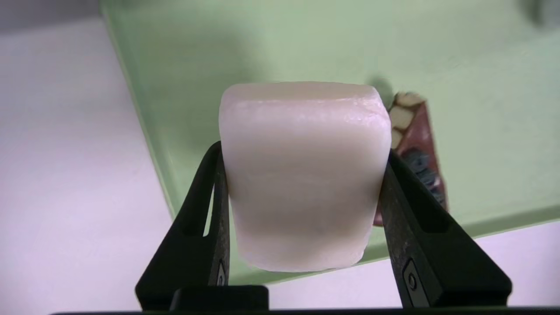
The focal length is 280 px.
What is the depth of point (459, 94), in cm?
22.5
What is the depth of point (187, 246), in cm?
8.1
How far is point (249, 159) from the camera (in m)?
0.108
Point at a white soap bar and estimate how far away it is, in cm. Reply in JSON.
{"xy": [302, 175], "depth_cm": 11.1}
